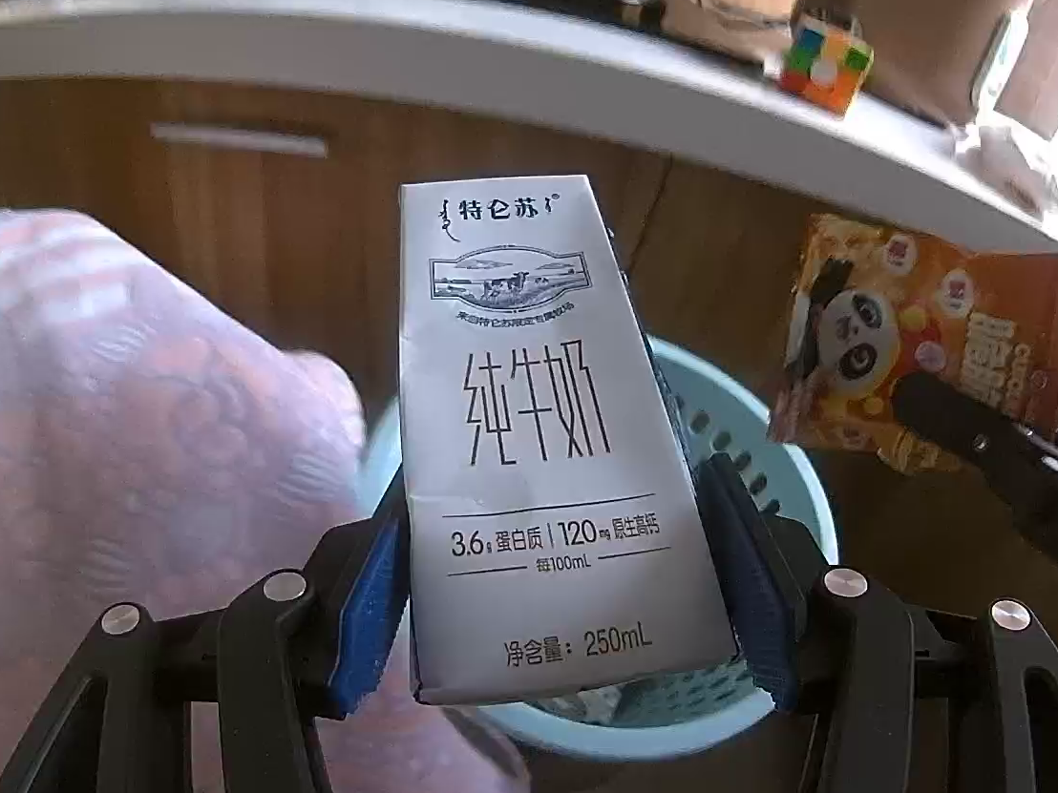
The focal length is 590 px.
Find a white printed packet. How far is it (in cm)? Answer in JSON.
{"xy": [560, 561], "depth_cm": 9.5}
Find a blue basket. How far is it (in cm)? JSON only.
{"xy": [671, 725], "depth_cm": 21.4}
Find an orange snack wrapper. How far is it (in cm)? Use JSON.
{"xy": [883, 302], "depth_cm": 17.8}
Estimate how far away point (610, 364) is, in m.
0.123
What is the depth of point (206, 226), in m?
0.396
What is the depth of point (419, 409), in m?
0.113
